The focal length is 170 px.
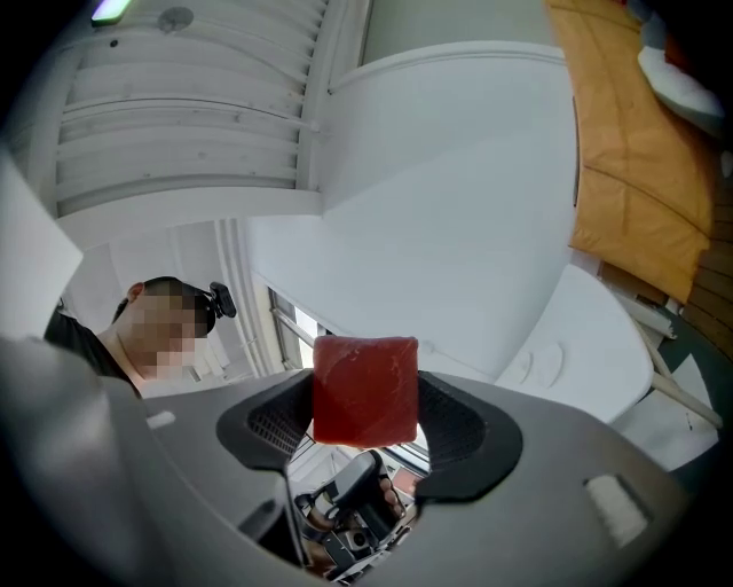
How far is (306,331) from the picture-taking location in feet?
9.441

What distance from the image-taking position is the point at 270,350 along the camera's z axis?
365.4 cm

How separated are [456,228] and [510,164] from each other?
0.435 metres

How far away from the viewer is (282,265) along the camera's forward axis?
2.094 metres

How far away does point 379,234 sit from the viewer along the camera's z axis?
114.3cm

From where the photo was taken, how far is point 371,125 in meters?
0.939

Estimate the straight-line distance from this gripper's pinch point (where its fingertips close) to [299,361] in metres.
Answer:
4.271

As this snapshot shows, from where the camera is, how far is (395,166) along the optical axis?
0.945 meters

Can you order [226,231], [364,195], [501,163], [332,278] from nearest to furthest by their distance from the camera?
[501,163], [364,195], [332,278], [226,231]

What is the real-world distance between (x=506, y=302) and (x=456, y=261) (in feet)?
1.144

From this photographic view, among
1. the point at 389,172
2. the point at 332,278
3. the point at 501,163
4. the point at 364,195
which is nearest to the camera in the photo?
the point at 501,163

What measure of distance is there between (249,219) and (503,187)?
3346mm

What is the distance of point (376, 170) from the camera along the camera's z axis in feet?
3.368

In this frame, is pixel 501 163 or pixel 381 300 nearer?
pixel 501 163

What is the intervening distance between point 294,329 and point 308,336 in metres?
0.357

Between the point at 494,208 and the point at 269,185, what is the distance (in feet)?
5.188

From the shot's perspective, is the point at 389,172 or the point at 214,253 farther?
the point at 214,253

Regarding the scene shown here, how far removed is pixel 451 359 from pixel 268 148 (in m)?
2.099

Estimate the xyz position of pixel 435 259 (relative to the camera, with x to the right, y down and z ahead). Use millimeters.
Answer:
(401, -157, 961)

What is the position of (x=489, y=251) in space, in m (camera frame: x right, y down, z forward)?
(0.629, -0.179, 0.772)

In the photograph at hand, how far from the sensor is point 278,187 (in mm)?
1272

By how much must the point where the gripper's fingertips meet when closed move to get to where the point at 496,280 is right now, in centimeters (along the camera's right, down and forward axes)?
(68.2, -8.6, 67.4)

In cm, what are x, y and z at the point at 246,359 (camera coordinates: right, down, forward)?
(-297.3, 180.6, 363.0)

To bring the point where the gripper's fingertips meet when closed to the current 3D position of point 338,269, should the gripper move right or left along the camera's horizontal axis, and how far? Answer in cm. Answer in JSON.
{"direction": "left", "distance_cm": 23.5}

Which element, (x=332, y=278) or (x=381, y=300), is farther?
(x=332, y=278)

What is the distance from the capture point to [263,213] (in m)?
1.047

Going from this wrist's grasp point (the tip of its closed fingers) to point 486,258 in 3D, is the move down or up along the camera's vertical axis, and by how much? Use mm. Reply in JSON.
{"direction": "up", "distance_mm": 199}
